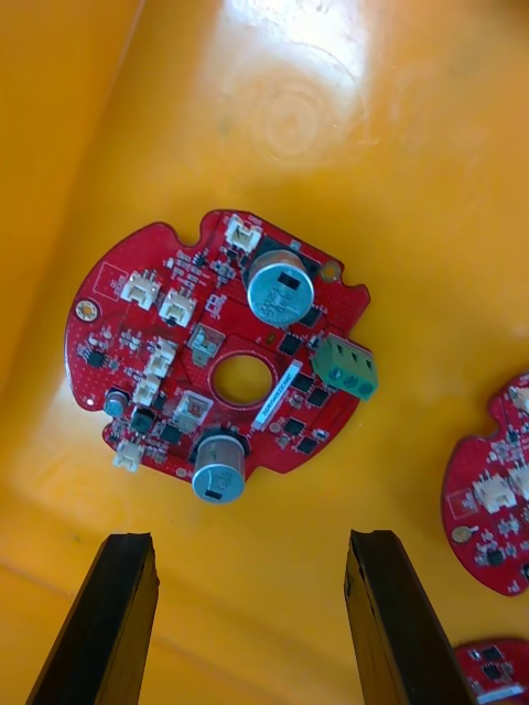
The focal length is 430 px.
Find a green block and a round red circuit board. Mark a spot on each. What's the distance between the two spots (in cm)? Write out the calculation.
Green block: pixel (345, 368), depth ≈ 11.7 cm
Round red circuit board: pixel (222, 354), depth ≈ 13.0 cm
Gap across the image ≈ 3.4 cm
Depth gap = 13.0 − 11.7 = 1.3 cm
Total distance = √(gap across the image² + depth gap²) = √(3.4² + 1.3²) = 3.6 cm
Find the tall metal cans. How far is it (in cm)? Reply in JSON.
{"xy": [274, 289], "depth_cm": 10.4}
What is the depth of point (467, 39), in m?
0.102
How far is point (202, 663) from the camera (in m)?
0.198
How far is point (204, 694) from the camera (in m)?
0.196
